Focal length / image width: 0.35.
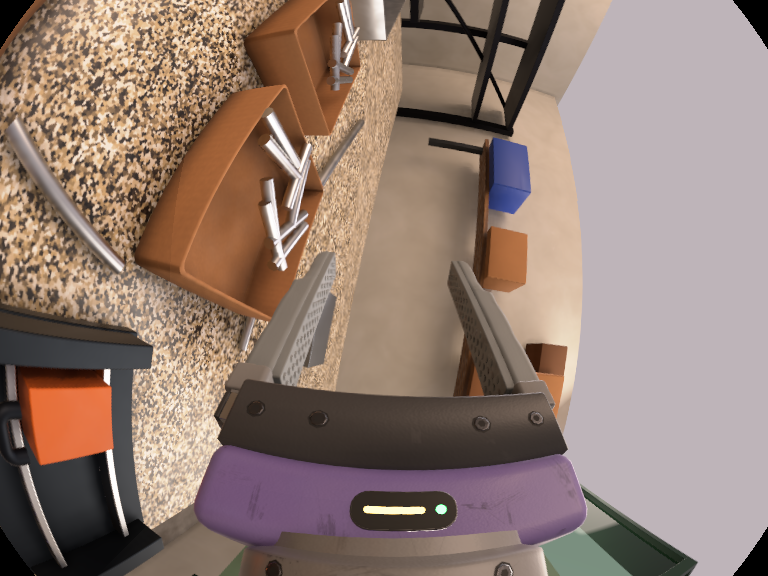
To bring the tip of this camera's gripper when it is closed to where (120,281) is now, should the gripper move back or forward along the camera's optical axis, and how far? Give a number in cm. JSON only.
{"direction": "forward", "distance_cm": 1.9}

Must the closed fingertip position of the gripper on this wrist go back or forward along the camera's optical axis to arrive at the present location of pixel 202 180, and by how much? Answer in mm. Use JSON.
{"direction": "forward", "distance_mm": 50}

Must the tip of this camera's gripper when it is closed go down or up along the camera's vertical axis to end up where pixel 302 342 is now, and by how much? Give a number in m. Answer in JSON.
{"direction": "down", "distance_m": 0.033}

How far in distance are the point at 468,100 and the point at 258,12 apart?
9.354 feet

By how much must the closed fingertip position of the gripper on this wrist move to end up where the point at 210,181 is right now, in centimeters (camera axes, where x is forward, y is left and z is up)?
(4.9, 17.6, 9.2)

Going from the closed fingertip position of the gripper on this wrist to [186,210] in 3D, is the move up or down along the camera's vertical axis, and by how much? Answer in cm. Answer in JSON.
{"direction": "up", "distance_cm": 6.2}

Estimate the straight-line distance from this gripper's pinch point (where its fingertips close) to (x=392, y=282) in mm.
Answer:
1820

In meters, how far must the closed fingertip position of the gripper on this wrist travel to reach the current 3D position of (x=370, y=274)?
1.846

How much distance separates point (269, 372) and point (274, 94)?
0.334 metres

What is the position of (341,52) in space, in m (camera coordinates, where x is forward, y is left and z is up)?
(0.380, 0.081, 0.451)

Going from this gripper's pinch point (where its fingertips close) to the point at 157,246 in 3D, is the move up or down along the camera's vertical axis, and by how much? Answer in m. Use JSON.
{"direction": "up", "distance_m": 0.028}

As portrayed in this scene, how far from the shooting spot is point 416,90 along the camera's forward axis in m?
2.399

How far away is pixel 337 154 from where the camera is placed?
71.3cm

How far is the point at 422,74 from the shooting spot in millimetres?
2462

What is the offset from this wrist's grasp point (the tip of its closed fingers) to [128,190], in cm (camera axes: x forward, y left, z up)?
(0.7, 26.1, 8.5)

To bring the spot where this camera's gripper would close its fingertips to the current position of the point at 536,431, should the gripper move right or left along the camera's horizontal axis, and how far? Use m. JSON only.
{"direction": "right", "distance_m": 0.031}

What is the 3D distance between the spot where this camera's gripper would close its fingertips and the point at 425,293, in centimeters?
181.3

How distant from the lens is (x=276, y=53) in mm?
266

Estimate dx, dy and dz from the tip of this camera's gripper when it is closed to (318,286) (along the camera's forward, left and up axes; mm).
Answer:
(-42, 36, -12)

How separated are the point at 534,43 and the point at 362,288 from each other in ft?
7.877
